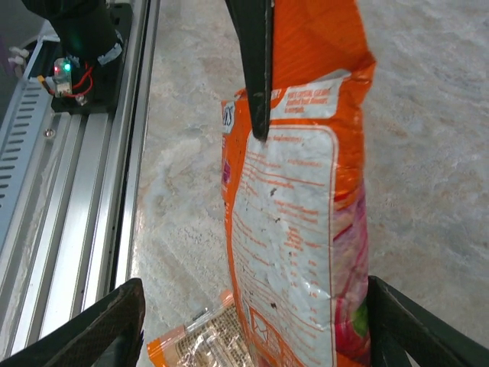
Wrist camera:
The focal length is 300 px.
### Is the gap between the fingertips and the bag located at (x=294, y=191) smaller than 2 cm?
No

